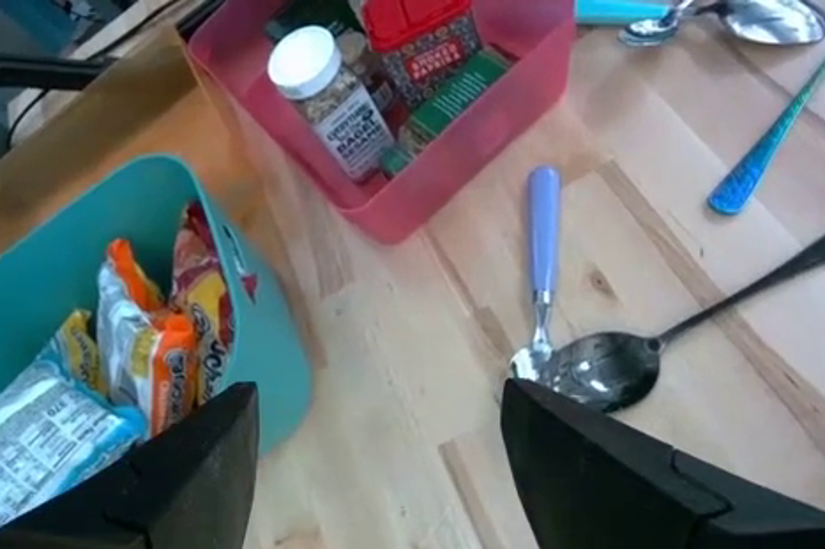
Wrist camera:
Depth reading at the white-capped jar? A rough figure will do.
0.34 meters
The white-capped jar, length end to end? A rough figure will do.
0.10 meters
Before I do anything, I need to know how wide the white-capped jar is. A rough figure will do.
0.04 meters
